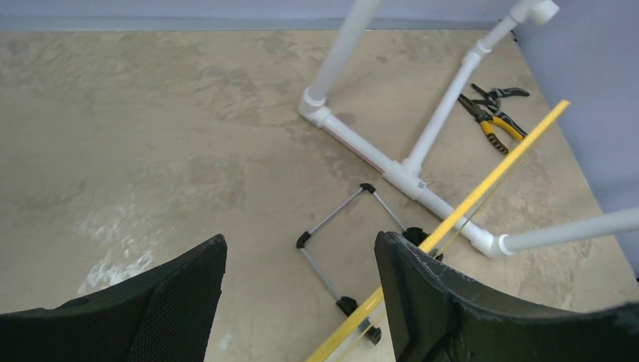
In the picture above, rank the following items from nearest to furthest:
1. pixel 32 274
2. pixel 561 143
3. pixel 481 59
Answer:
1. pixel 32 274
2. pixel 481 59
3. pixel 561 143

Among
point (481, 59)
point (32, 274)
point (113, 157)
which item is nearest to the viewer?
point (32, 274)

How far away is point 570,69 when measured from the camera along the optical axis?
73.2 centimetres

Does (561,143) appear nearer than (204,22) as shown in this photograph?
No

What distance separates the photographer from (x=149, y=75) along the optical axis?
0.46 m

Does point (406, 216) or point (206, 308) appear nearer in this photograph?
point (206, 308)

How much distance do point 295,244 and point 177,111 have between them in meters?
0.25

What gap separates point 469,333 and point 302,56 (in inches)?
22.06

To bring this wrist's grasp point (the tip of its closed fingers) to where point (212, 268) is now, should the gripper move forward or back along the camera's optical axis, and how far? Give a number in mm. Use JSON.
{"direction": "back", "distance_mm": 30}

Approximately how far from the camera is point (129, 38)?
46.7 cm

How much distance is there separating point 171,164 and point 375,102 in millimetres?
350

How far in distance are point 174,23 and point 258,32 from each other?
0.13 meters

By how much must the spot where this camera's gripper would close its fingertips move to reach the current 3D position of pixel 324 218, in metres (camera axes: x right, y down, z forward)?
(0.008, 0.026, 0.325)

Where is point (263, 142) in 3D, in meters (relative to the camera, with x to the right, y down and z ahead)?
(-0.091, -0.062, 0.481)

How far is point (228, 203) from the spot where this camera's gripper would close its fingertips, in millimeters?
313

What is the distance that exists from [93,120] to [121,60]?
3.92 inches

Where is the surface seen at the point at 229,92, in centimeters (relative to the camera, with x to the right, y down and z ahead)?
(-14.4, -13.9, 49.0)

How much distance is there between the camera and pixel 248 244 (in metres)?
0.43

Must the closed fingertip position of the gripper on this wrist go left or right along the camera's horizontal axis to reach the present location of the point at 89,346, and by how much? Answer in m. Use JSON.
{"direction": "left", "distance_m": 0.033}

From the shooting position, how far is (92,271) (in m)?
0.36

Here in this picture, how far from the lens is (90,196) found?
1.268ft

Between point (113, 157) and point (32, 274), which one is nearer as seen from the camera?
point (32, 274)

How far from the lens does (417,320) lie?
0.296ft

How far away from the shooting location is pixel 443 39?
27.31 inches

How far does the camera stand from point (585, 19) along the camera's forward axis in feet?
2.26

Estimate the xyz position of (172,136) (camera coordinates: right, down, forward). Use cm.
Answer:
(-20.8, -6.5, 44.1)

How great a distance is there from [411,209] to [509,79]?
0.44 metres
